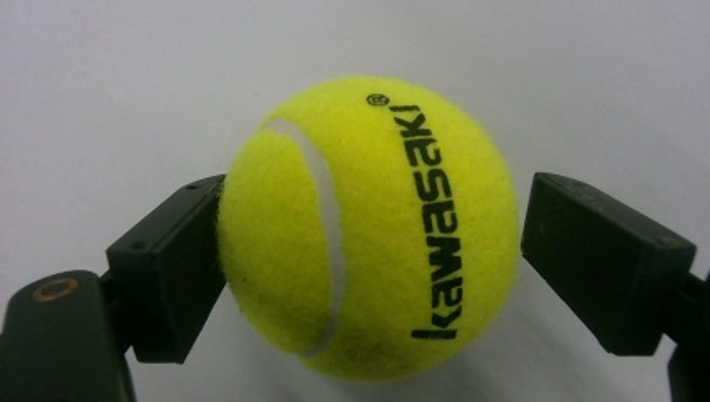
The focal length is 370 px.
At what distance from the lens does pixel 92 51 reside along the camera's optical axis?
0.456 feet

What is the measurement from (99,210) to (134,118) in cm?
3.6

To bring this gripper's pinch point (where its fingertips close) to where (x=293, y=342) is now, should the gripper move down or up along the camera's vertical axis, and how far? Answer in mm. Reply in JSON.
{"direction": "down", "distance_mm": 23}

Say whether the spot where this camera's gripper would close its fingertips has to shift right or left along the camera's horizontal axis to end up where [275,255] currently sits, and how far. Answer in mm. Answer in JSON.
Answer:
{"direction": "left", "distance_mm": 24}

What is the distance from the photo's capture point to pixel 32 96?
0.137 metres

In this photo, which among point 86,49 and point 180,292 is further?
point 86,49

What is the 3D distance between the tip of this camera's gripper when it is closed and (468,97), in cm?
5.5

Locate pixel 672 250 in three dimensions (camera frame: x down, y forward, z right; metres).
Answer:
(0.008, 0.061, 0.054)

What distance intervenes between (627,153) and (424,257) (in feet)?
0.332

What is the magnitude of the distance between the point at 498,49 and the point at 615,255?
9.0 centimetres

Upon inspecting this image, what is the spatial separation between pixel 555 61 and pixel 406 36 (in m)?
0.054

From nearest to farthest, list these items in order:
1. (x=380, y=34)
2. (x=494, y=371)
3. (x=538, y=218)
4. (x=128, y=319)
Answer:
1. (x=128, y=319)
2. (x=538, y=218)
3. (x=494, y=371)
4. (x=380, y=34)

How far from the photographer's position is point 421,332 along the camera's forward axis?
6.9 centimetres

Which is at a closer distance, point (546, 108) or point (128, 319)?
point (128, 319)

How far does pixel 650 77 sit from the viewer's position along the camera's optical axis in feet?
0.414

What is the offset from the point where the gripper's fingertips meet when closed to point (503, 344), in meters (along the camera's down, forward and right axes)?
(0.039, 0.002, 0.038)

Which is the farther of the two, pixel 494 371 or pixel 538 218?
pixel 494 371

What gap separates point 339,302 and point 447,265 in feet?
0.070

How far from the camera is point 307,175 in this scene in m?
0.067

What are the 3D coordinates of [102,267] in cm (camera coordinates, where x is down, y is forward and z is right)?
(2.3, 12.5, -8.7)

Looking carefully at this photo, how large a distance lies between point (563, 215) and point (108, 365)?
0.291 ft

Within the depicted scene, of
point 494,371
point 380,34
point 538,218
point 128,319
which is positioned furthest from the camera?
point 380,34

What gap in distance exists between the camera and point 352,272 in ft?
0.218

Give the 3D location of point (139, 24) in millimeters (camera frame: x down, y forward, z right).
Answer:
(-68, 140, -83)

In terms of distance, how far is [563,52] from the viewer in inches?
5.09

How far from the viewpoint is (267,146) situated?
6.6cm

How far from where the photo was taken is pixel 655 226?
0.220 feet
